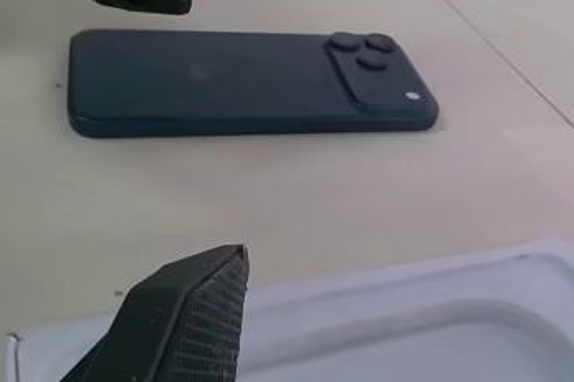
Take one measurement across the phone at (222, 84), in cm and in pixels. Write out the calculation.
True size ~ 16.2 cm
Edges: (68, 84), (424, 84)
Size in pixels = 424 - 68 = 356 px
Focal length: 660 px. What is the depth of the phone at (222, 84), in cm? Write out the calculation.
Distance = focal length * true size / size in pixels = 660 * 16.2 / 356 = 30.0 cm
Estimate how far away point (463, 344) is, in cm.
19.8
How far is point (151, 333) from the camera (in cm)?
6.9
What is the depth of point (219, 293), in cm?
8.7
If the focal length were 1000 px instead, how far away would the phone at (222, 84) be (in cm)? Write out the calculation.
Distance = focal length * true size / size in pixels = 1000 * 16.2 / 356 = 45.5 cm
